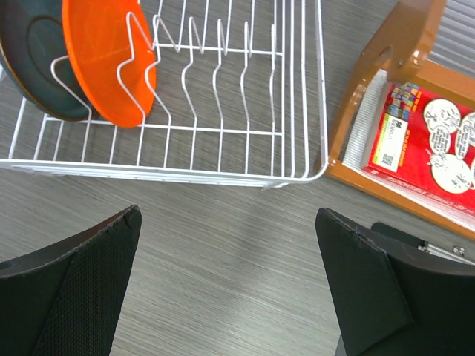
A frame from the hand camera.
To bring the dish rack @ (238,116) to the orange plate @ (94,25), is the motion to the right or to the left in the image?
A: right B: left
B: left
On screen, must the orange plate @ (94,25) move down or up to reach the dish rack @ (238,116)?
A: up B: down
B: down
